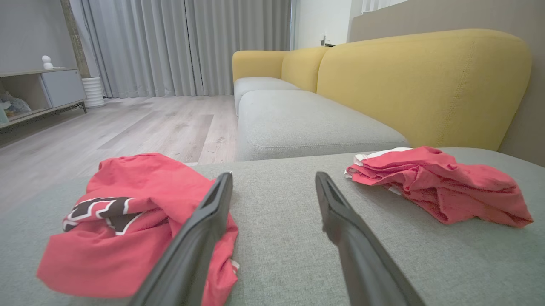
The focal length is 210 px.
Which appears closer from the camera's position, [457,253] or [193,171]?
[457,253]

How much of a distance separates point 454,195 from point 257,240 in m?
0.239

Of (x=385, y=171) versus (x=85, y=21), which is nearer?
(x=385, y=171)

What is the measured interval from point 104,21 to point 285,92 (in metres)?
3.198

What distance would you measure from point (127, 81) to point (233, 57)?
71.17 inches

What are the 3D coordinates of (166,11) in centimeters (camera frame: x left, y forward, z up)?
(150.5, 285.7, 214.8)

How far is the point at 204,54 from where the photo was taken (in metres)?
3.175

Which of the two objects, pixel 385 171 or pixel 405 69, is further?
pixel 405 69

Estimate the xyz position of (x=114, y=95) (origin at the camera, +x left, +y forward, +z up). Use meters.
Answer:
(2.478, 3.170, 1.057)

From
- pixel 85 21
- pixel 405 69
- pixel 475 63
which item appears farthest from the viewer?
pixel 85 21

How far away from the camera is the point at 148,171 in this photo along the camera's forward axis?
276mm

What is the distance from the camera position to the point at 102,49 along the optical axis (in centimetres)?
288.4

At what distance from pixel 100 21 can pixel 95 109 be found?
137.4cm

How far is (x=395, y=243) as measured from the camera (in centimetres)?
22.0

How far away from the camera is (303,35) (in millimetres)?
2700

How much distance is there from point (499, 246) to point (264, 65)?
276.1 cm

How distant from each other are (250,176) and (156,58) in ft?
11.780

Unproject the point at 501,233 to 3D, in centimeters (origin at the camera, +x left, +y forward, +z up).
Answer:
(-27.2, 23.3, -8.5)

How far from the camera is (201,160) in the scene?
126.1 cm

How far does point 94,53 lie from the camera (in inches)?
113.40

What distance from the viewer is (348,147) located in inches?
25.04

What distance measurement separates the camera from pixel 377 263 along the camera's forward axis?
60mm

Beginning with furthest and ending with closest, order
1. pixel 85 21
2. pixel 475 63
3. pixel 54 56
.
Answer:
pixel 85 21
pixel 54 56
pixel 475 63
